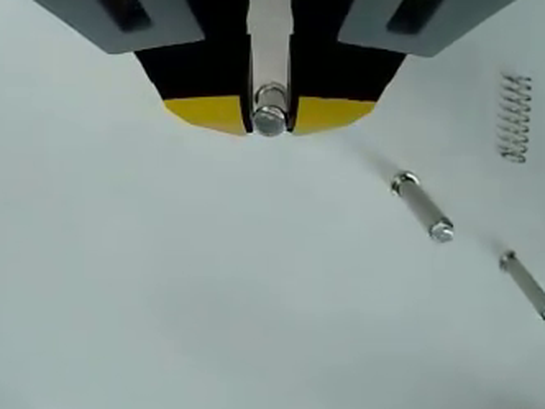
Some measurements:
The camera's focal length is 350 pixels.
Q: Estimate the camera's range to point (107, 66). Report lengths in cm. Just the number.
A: 16.1
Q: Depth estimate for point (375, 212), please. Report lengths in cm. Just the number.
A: 19.2
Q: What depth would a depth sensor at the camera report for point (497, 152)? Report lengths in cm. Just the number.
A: 17.1
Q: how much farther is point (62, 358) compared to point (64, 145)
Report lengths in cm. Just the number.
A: 7.8
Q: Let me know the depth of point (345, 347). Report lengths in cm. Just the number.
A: 23.6
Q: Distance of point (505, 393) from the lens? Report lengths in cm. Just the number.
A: 26.4
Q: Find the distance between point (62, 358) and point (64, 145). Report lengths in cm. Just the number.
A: 20.4
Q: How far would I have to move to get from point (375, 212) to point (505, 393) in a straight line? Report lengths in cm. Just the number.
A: 27.1
